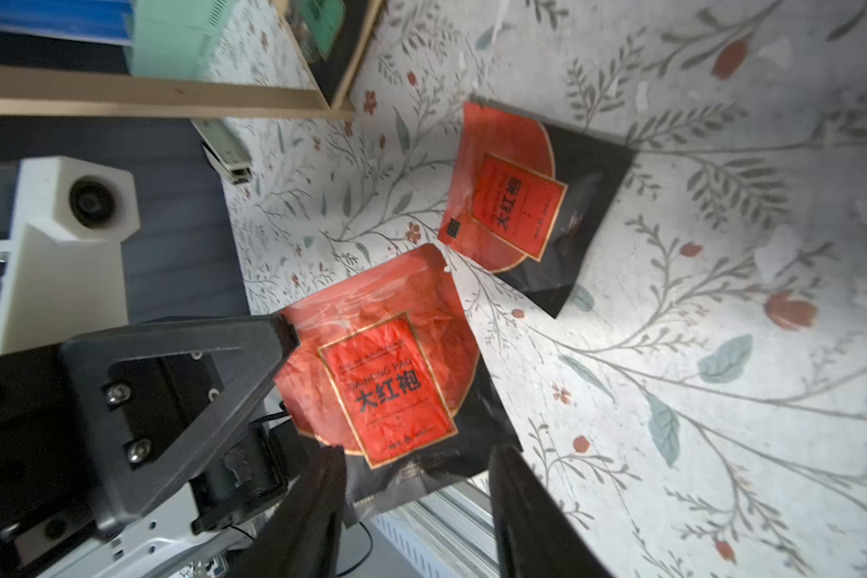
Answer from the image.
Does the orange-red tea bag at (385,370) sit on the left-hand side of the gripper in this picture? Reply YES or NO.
YES
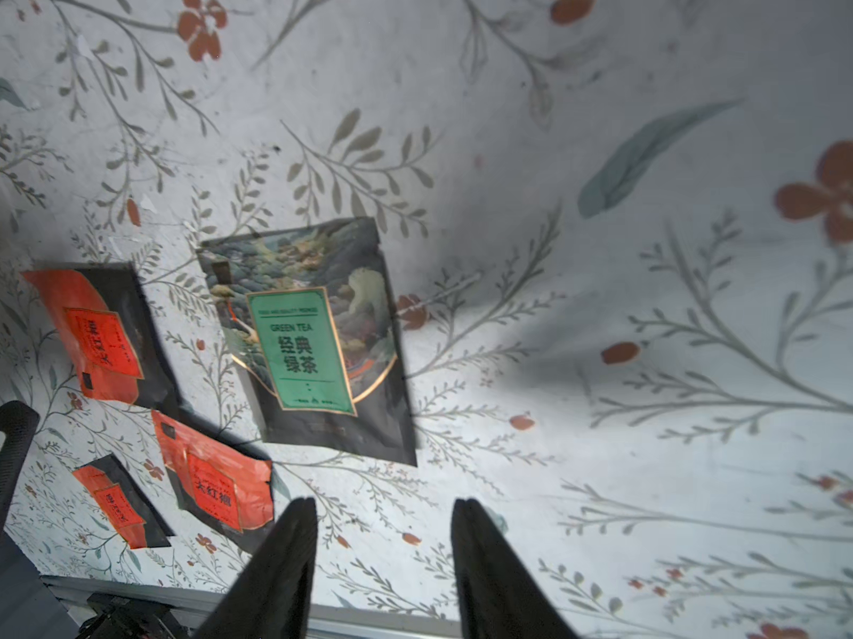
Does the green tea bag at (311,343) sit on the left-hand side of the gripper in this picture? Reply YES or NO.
YES
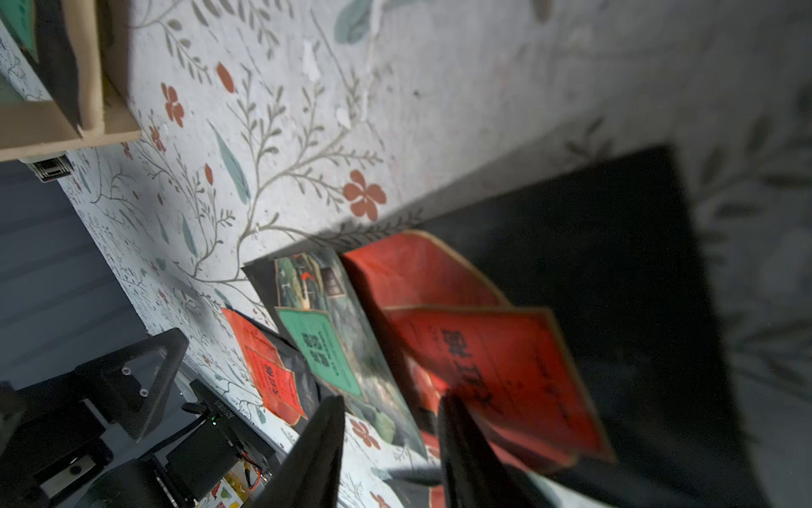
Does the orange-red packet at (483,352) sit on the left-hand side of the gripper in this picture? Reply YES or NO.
NO
